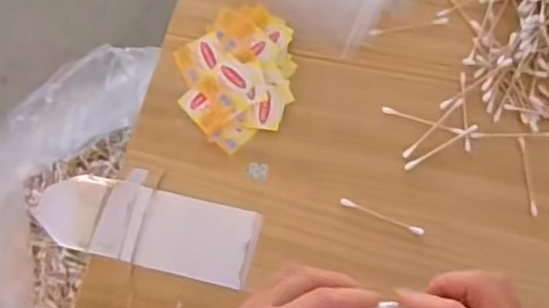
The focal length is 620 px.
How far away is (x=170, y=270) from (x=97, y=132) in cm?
48.8

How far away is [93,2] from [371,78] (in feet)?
3.292

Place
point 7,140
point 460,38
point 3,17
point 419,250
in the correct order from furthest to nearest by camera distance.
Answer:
point 3,17 > point 7,140 > point 460,38 > point 419,250

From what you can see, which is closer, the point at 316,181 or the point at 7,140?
the point at 316,181

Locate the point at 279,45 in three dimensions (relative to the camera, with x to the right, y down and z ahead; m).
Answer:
(0.004, -0.094, 0.537)

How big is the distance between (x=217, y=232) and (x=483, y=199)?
0.216 metres

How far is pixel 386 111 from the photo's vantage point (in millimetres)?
517

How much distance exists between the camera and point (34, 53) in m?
1.369

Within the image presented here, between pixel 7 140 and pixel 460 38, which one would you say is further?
pixel 7 140

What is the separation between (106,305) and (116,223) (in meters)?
0.066

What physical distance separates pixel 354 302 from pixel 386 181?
13.7 cm

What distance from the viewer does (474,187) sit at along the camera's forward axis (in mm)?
492

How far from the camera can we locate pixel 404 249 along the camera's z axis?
1.581ft

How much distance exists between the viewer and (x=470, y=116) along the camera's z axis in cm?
50.7

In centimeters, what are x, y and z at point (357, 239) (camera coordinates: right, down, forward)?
(6.6, 6.8, 48.9)

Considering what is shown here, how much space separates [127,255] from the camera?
0.505 meters

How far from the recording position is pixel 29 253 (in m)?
0.935

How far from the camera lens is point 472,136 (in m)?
0.502

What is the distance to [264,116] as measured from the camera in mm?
524

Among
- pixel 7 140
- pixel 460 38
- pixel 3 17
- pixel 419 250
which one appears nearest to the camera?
pixel 419 250

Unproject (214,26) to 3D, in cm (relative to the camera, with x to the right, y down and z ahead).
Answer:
(-5.3, -11.4, 55.7)

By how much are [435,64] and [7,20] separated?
110.9cm

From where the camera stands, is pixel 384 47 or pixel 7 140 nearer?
pixel 384 47
